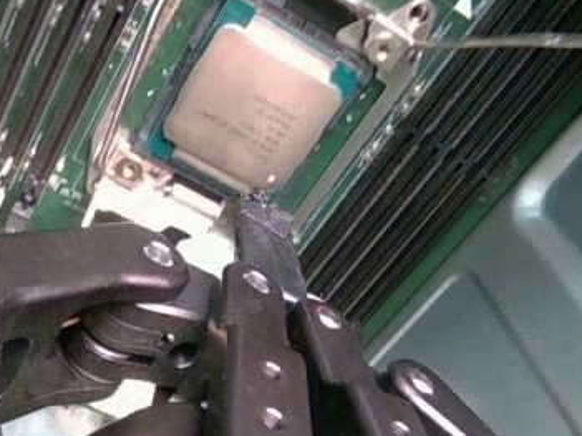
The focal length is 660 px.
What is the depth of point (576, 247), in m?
0.19
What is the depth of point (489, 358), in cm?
19.8
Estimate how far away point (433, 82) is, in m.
0.20
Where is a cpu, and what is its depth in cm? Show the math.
Position in the image: (254, 103)
Edges: (207, 173), (300, 33)
Span in pixels = √((300 - 207)² + (173 - 33)²) = 168 px
Real span ≈ 4.9 cm
Distance from the camera = focal length × real span / span in pixels = 660 × 4.9 / 168 = 19.3 cm
